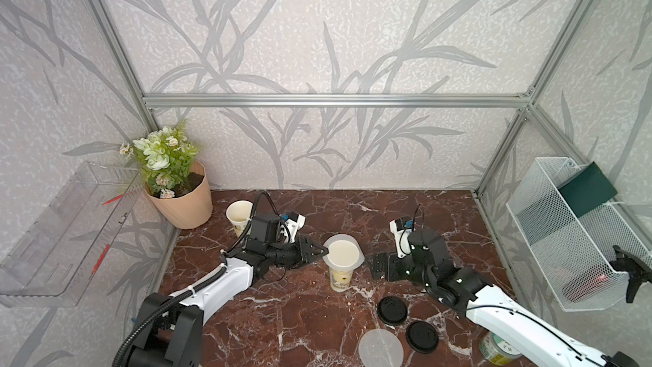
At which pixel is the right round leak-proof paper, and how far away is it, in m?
(380, 351), 0.847 m
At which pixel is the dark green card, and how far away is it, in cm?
(587, 190), 73.0 cm
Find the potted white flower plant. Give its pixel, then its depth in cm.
(176, 182), 103.8 cm
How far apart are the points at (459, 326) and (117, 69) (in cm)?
120.1
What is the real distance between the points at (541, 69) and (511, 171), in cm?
33.2
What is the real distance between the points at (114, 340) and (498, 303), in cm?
95.0
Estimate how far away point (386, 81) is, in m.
0.941
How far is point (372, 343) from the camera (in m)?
0.862
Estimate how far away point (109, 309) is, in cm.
84.8
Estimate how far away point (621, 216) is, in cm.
66.5
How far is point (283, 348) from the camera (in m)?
0.851
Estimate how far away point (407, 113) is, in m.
1.028
